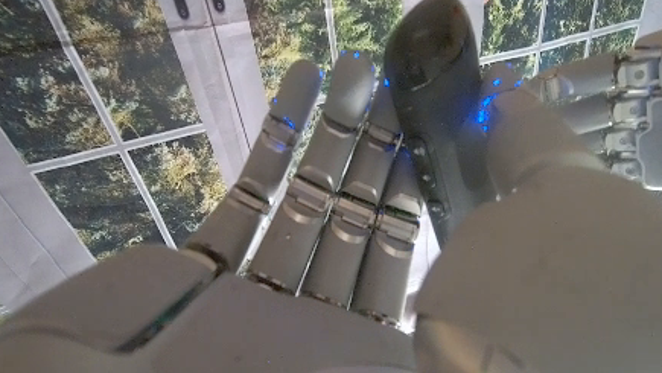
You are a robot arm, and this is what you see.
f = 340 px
How far does the spot at (43,63) lie from the point of view of this shot?
Answer:
0.439 metres.
If I'm looking through this camera, how far away is the spot at (107,180)?
Answer:
0.519 metres.
What distance is the spot at (136,140) from the camera at?
Answer:
0.507 metres.
Between the spot at (656,186) and the spot at (317,5), which is further from where the shot was taken?
Answer:
The spot at (317,5).
